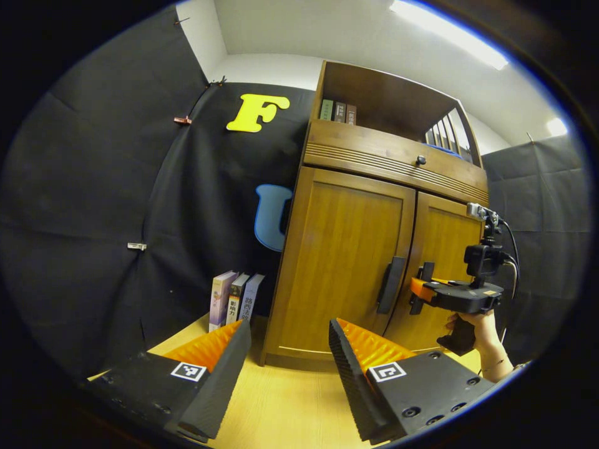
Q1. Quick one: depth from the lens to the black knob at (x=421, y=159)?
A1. 0.407 metres

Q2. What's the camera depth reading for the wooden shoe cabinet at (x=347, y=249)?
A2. 0.424 metres

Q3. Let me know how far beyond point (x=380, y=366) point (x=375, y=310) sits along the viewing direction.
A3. 0.347 metres

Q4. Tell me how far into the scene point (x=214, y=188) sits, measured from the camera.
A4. 0.825 metres

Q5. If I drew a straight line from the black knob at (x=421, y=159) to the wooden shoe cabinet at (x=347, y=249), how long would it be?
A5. 0.317 metres

